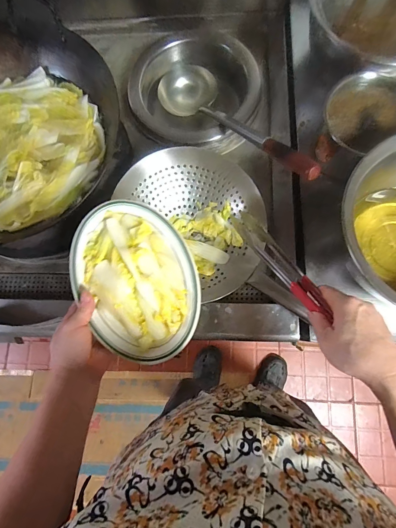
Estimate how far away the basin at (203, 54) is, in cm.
69.9
